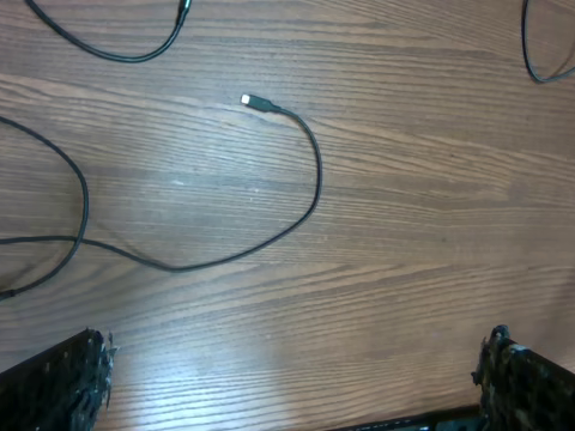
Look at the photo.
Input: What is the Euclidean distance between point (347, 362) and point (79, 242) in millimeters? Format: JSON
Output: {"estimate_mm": 325}
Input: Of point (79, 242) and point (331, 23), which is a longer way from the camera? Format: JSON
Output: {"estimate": "point (331, 23)"}
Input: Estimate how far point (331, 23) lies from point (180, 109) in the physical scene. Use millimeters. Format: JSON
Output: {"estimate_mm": 192}
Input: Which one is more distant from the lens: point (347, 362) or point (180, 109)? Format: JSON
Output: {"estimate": "point (347, 362)"}
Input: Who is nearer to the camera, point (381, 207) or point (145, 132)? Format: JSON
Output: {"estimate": "point (145, 132)"}
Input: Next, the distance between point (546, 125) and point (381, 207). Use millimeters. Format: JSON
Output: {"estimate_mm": 298}
